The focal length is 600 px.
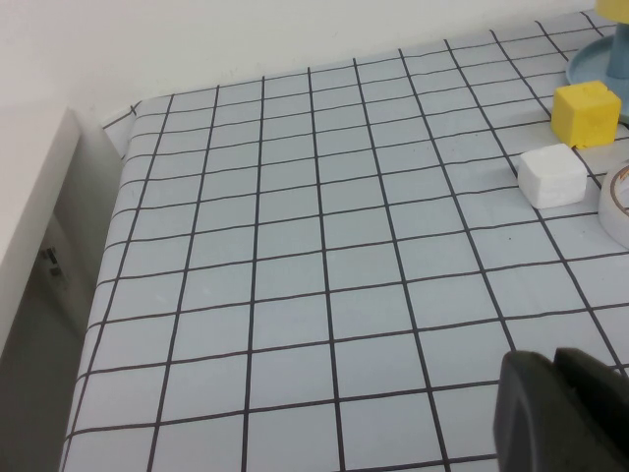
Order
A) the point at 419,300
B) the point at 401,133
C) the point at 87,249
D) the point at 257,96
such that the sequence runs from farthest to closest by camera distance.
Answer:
the point at 87,249 → the point at 257,96 → the point at 401,133 → the point at 419,300

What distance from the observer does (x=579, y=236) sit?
382 mm

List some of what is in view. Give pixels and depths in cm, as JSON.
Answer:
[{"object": "white ledge", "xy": [29, 226], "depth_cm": 48.8}]

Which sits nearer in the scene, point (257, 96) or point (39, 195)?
point (39, 195)

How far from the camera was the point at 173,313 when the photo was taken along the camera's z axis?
1.252ft

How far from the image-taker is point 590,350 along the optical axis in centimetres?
31.6

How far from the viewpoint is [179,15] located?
0.59 metres

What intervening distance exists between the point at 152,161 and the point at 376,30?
276 millimetres

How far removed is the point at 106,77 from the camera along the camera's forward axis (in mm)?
622

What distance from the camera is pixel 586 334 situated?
0.32 meters

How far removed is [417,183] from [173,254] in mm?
188

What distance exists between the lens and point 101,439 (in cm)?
31.7

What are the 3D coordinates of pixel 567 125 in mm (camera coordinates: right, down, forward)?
(188, -87, 450)

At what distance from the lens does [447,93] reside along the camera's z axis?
552mm

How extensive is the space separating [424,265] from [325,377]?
103 millimetres

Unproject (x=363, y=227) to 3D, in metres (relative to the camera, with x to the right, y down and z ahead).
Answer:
(0.033, -0.010, 0.421)

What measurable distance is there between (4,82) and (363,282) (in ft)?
1.50

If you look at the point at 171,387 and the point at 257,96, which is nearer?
the point at 171,387
